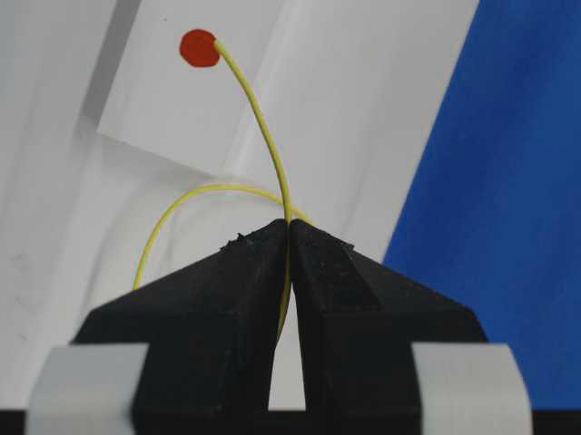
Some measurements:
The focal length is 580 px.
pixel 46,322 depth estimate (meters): 0.266
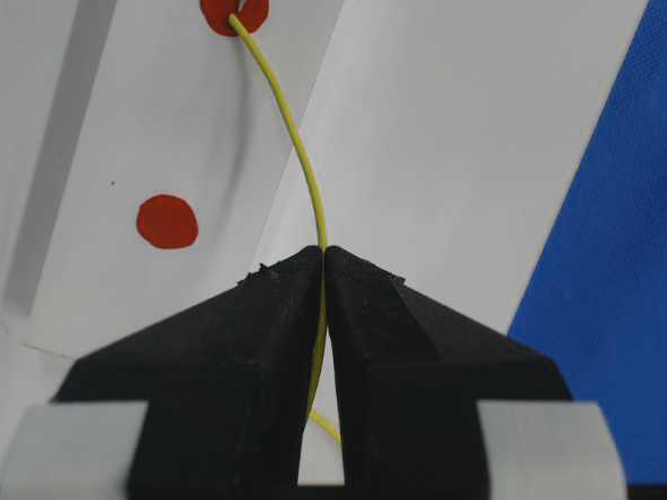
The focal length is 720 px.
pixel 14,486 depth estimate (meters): 0.061
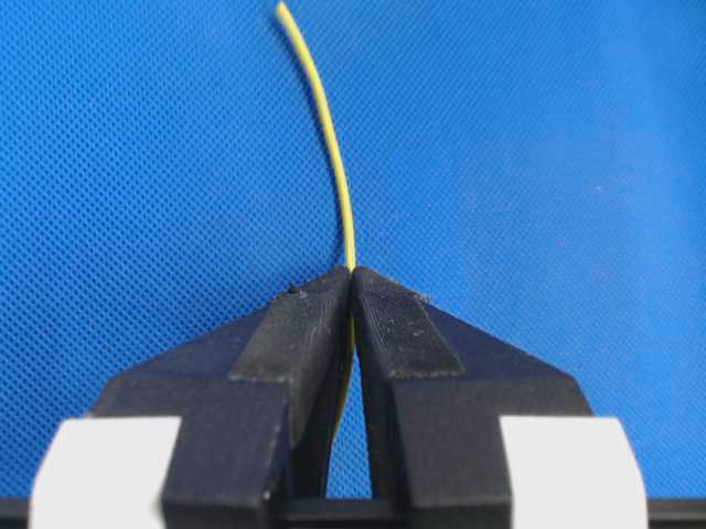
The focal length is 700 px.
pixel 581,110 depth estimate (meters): 0.198
